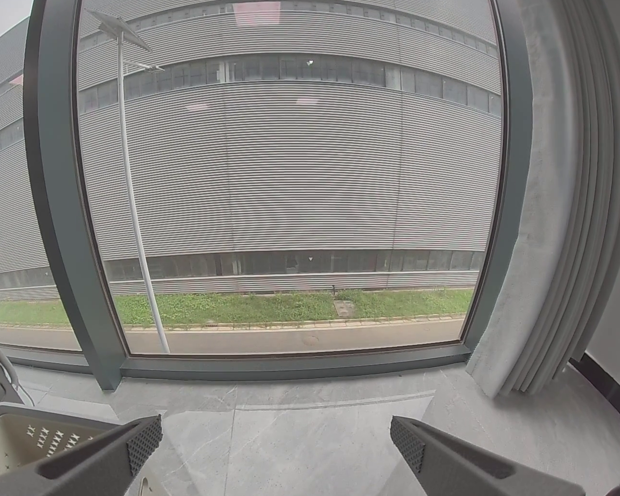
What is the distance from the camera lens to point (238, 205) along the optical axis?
0.717 meters

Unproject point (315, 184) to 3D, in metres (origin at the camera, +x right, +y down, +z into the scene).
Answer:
(0.018, -0.187, 0.740)

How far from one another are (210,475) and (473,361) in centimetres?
94.5

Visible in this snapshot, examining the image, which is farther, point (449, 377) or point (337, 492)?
point (449, 377)

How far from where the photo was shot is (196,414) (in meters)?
0.619

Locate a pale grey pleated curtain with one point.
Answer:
(557, 211)

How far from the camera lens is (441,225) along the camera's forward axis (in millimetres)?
846

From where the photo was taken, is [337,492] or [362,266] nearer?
[337,492]

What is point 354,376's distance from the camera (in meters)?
0.848

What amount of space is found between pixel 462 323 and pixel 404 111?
856 millimetres

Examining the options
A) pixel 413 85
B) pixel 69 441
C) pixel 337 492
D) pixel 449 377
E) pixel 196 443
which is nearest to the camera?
pixel 69 441

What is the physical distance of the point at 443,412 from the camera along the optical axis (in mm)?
679

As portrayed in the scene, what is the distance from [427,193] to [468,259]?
0.324 meters

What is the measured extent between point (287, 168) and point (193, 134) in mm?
284

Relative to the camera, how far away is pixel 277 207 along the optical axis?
2.424 ft

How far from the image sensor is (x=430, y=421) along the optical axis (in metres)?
0.647

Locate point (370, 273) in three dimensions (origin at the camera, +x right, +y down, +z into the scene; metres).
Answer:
(0.206, 0.082, 0.849)

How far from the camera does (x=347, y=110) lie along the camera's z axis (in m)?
0.698
